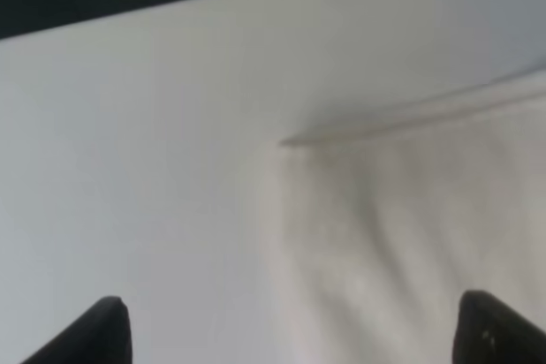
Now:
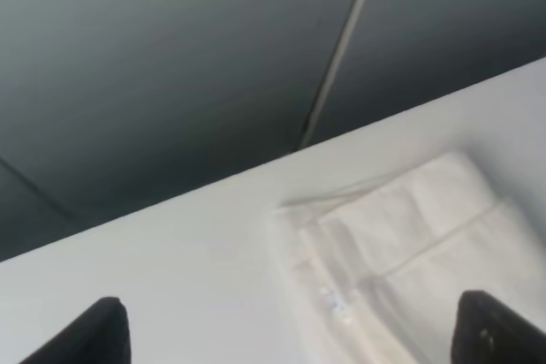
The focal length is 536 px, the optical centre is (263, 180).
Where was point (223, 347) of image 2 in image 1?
[149, 318]
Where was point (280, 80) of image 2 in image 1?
out of view
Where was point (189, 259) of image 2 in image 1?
[97, 155]
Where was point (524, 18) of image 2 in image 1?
out of view
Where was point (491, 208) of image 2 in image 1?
out of view
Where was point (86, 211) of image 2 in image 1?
out of view
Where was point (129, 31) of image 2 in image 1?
out of view
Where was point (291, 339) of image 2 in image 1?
[269, 309]
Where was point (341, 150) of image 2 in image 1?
out of view
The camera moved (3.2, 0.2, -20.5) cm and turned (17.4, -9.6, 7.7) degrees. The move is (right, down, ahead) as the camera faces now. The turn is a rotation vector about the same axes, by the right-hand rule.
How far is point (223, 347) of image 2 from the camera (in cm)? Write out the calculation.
In image 1: (149, 318)
Lens distortion: small
Corrected for the turn = (149, 318) rotated by (-17.4, 9.6, -7.7) degrees = (265, 518)
Disparity in y = 518 − 347 = 171 px
Pixels from centre = 518 − 180 = 338 px
Depth = (focal length × move down − pixels from centre × move ahead) / disparity = (536 × 0.2 − 338 × (-20.5)) / 171 = (107.2 − (-6929)) / 171 = 7036.2 / 171 = 41.1 cm
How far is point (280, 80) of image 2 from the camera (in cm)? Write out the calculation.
In image 1: out of view, so can't triangulate
Estimated depth ≈ 62.8 cm
